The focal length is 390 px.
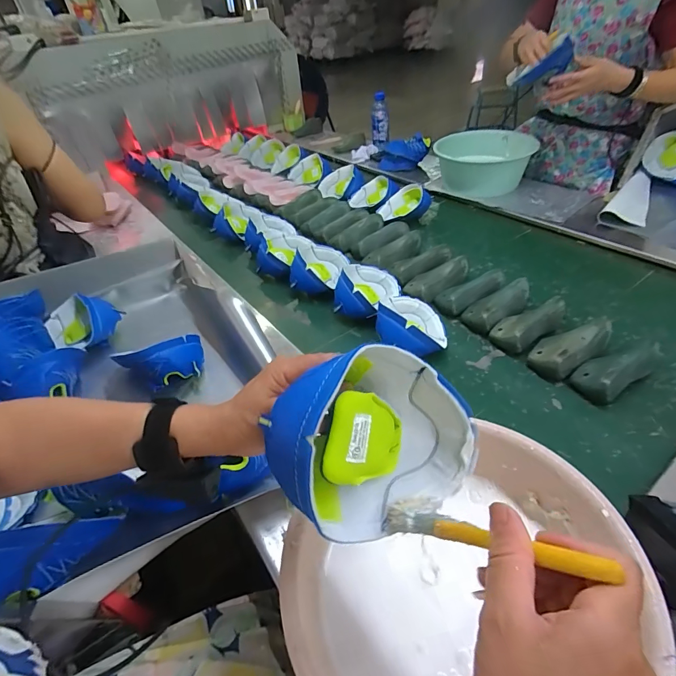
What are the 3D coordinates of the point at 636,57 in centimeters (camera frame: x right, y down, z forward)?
(80.6, -75.8, 106.4)

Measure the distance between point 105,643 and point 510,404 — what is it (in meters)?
0.64

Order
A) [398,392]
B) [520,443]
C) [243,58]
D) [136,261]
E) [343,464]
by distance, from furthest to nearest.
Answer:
[243,58]
[136,261]
[520,443]
[398,392]
[343,464]

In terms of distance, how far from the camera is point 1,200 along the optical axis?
0.78 m

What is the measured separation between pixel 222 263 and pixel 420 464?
976 mm

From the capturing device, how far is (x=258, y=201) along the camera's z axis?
4.663ft

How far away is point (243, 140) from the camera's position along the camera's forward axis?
1.96 meters

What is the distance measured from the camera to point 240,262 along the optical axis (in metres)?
1.13

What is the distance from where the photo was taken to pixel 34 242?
885 millimetres

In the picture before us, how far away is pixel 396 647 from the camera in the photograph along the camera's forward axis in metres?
0.37

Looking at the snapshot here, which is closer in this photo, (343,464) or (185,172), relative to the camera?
(343,464)

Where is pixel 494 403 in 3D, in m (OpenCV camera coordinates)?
(0.269, 0.113, 0.676)

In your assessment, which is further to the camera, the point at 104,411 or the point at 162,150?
the point at 162,150

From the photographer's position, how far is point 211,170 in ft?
5.60

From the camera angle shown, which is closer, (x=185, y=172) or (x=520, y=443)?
(x=520, y=443)

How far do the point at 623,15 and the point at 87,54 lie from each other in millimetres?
1807

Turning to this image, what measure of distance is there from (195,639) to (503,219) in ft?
4.01

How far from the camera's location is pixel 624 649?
0.556 ft

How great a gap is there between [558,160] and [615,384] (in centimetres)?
92.8

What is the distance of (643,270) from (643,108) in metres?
0.57

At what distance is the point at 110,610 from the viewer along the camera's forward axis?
0.43m

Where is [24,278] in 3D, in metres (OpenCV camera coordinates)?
(-0.641, -0.122, 0.804)

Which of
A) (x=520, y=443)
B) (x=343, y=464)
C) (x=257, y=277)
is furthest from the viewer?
(x=257, y=277)
